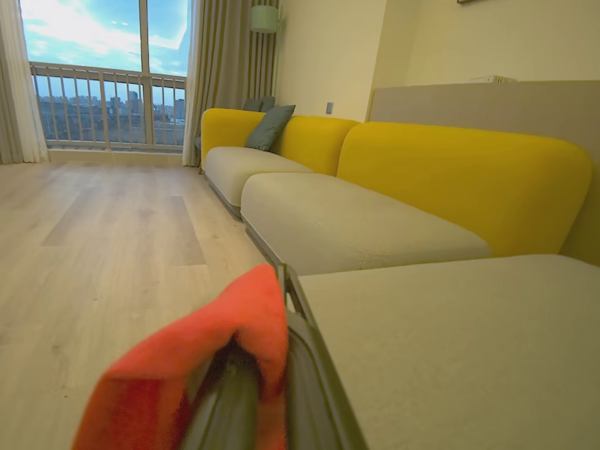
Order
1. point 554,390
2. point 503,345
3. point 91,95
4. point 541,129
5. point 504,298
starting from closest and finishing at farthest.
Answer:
point 554,390
point 503,345
point 504,298
point 541,129
point 91,95

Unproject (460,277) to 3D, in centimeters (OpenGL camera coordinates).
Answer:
(35.2, -11.7, -72.2)

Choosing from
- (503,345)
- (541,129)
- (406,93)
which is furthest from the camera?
(406,93)

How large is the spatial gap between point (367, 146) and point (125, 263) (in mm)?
1376

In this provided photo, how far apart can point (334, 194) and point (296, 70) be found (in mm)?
2541

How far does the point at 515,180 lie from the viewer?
1.077 meters

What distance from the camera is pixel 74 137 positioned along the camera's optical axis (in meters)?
3.409

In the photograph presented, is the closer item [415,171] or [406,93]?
[415,171]

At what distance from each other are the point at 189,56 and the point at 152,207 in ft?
7.526

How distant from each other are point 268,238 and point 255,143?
159.5 cm

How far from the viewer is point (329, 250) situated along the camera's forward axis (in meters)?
0.965

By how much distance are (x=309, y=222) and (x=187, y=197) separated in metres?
1.615

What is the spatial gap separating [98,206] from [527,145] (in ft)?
7.590

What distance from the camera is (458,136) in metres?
1.299

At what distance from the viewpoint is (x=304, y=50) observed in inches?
126.70

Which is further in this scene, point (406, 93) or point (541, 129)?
point (406, 93)

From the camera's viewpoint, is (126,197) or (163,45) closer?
(126,197)

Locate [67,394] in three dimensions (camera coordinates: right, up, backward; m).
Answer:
(-0.565, -0.415, -0.698)

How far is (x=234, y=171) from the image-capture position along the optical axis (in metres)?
1.970

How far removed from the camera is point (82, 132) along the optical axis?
3442 mm

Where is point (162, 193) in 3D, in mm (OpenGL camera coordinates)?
(-1118, 254, -2443)

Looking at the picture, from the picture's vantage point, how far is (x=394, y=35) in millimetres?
2270

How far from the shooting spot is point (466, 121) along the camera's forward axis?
60.62 inches
